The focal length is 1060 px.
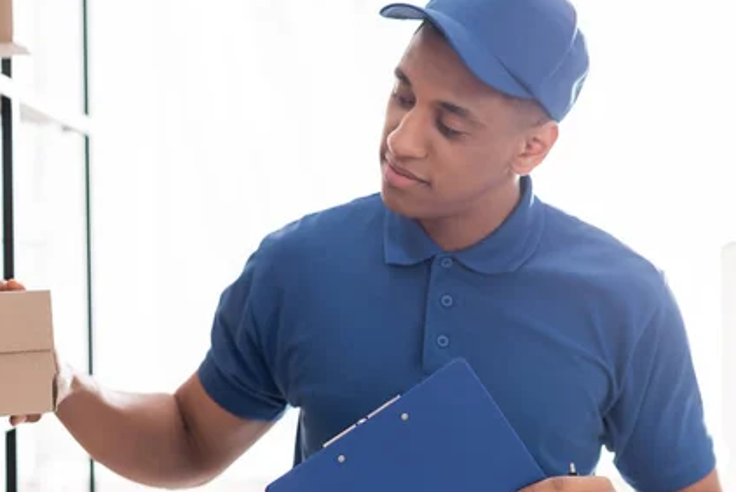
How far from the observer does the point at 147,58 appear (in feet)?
9.01

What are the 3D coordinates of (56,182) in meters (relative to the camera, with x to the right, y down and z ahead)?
(-0.81, -0.17, 2.74)

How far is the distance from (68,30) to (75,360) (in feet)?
3.14

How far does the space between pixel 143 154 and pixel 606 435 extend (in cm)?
177

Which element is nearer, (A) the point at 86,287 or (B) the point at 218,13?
(A) the point at 86,287

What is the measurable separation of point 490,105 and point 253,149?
63.9 inches

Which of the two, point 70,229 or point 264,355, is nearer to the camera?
point 264,355

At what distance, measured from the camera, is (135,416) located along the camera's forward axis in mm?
1283

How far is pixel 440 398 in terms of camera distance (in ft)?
3.32

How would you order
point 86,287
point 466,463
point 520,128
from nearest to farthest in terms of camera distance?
1. point 466,463
2. point 520,128
3. point 86,287

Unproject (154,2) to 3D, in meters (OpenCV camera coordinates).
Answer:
(-0.55, -0.63, 2.75)

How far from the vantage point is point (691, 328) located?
9.06ft

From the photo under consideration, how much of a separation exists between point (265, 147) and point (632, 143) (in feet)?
3.13

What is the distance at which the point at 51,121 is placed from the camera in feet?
5.96

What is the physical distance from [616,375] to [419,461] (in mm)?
316

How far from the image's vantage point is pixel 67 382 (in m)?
1.19

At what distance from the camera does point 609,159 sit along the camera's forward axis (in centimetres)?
277

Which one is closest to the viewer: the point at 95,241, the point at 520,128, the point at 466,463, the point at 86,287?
the point at 466,463

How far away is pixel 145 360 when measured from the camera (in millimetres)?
2754

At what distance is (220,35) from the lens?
2749 millimetres

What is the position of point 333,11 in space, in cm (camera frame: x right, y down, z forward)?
(-9, -61, 277)

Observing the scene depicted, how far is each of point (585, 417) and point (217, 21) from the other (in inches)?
72.6

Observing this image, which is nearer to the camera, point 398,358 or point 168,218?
point 398,358
